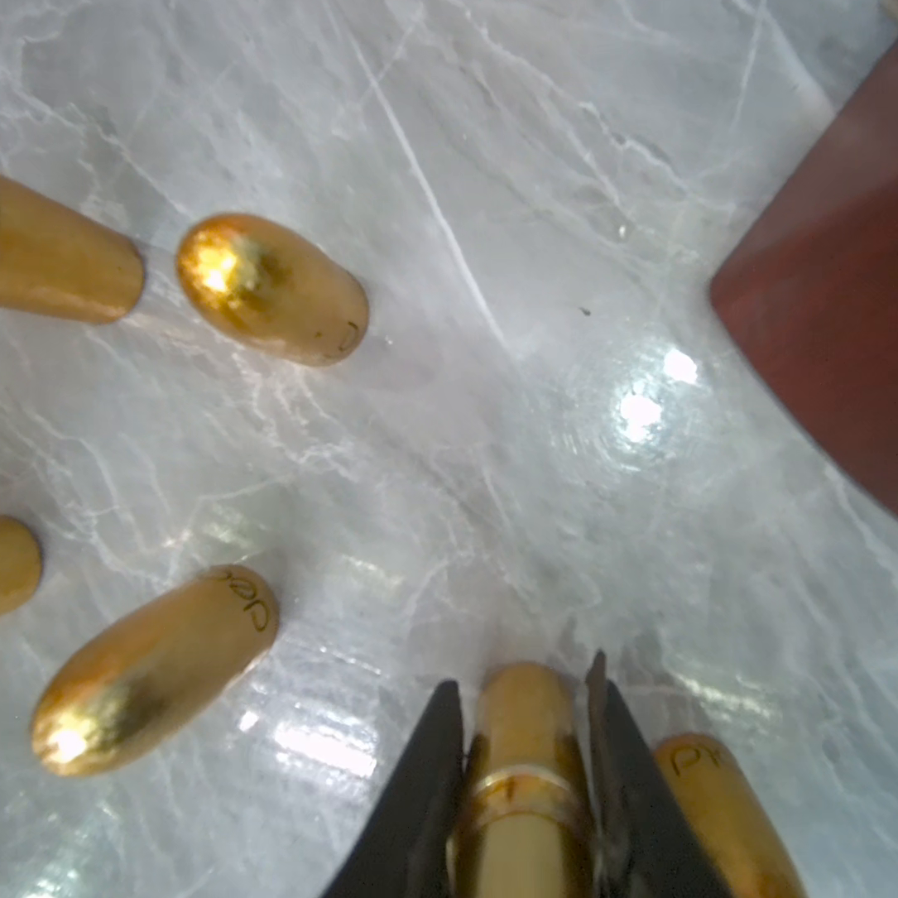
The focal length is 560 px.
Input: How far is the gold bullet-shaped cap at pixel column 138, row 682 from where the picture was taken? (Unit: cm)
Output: Approximately 7.5 centimetres.
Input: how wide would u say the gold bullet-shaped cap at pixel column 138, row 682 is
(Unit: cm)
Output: Approximately 1.7 centimetres.
